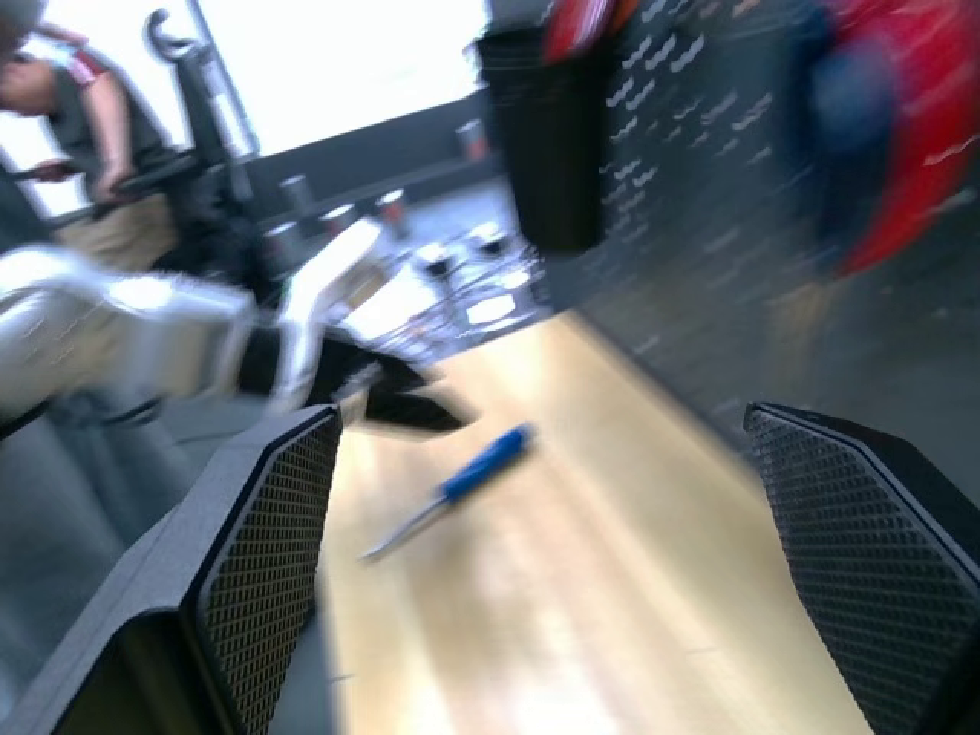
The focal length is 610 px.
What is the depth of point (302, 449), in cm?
8.5
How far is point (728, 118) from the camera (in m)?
0.28
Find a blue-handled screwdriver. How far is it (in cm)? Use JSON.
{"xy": [509, 447], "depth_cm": 45.5}
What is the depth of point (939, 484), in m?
0.07
